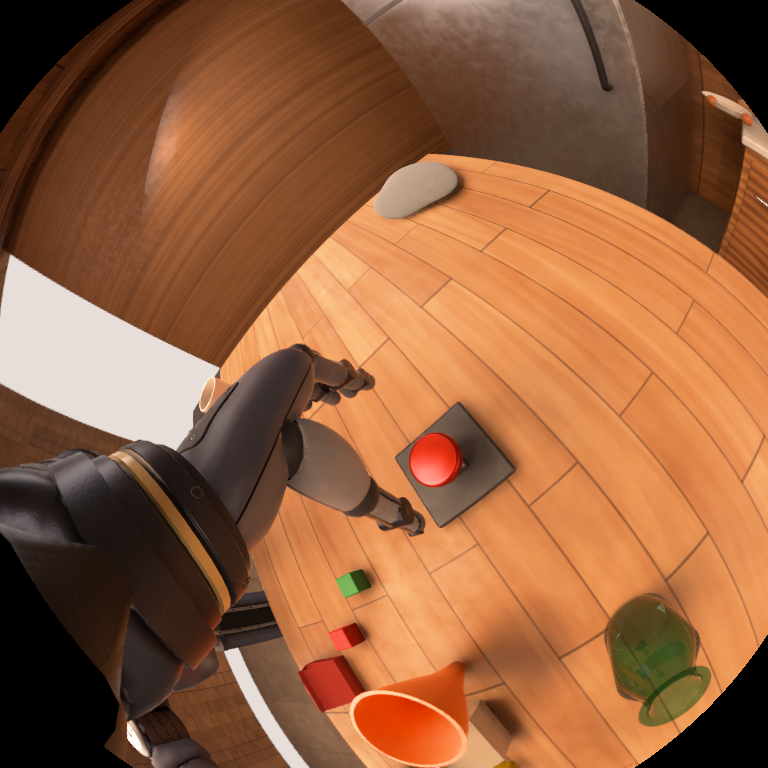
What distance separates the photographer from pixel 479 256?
0.40 m

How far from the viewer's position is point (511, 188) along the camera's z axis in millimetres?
408

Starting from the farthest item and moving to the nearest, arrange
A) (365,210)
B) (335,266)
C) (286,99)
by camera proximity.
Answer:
(286,99) → (365,210) → (335,266)

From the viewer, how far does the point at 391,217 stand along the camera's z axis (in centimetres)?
56.4

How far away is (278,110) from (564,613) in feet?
8.61

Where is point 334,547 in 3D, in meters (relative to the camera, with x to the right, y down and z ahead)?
(-0.073, 0.240, 0.353)

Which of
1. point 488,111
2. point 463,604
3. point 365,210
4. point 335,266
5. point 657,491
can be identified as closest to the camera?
point 657,491

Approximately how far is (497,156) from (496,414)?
63.89 inches

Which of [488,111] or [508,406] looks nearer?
[508,406]

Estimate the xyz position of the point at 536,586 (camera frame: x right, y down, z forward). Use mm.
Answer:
(160, 213, 204)

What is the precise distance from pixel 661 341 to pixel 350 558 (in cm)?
49.4

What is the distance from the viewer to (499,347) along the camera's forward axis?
1.079 feet

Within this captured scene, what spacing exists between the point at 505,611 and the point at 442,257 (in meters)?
0.52

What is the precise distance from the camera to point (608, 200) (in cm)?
28.5

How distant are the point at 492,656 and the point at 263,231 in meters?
2.51

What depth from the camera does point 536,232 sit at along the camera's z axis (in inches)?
13.76

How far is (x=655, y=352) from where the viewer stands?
0.684ft

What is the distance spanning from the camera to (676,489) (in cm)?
15.3

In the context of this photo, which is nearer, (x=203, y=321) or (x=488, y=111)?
(x=488, y=111)

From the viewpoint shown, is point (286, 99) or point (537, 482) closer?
point (537, 482)

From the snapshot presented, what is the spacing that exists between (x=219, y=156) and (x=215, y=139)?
0.15 m

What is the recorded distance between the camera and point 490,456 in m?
0.28

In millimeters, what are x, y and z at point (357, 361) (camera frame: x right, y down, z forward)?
(-44, -37, 457)
